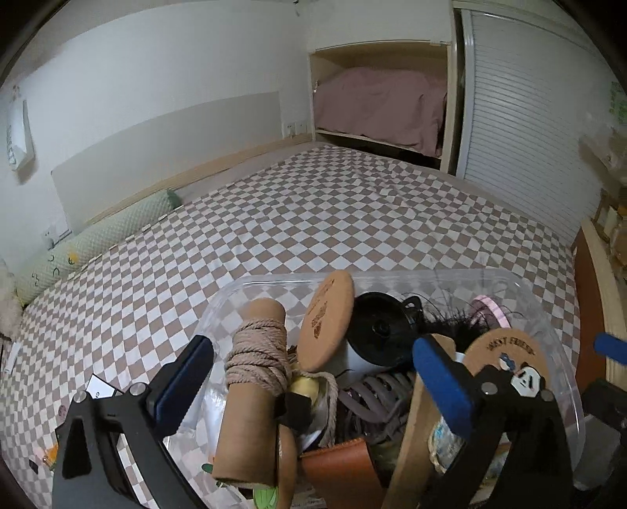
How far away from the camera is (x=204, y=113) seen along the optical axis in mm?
846

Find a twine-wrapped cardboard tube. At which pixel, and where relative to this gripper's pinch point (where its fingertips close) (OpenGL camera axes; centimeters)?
[255, 376], offset (-4.3, -5.0, -4.1)

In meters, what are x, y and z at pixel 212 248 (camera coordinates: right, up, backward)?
(-0.279, 0.058, -0.644)

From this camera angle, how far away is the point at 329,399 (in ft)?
0.513

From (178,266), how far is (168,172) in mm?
580

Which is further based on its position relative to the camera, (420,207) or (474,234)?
(420,207)

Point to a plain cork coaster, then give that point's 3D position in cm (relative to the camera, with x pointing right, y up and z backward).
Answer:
(325, 321), at (1.2, -4.4, -19.6)

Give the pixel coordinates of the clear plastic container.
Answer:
(431, 274)

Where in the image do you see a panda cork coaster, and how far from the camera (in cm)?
[506, 356], 12.4 cm

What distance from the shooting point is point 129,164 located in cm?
72.7

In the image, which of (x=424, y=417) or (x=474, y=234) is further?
(x=474, y=234)

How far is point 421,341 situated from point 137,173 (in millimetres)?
1134

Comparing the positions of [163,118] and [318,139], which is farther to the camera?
[318,139]

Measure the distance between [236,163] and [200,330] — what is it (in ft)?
3.571

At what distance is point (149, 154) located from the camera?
2.538 feet

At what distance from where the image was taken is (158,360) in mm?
382

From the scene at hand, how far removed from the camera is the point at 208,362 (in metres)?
0.100

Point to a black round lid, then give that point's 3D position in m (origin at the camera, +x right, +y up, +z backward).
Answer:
(376,329), at (0.054, -0.050, -0.188)

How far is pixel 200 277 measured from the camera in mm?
557

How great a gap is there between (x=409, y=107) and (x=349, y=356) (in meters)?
1.053

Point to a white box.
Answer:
[98,388]

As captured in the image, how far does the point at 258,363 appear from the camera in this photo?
17.9 centimetres

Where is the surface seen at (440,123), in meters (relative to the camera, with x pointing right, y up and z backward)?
(0.524, 0.588, -0.739)
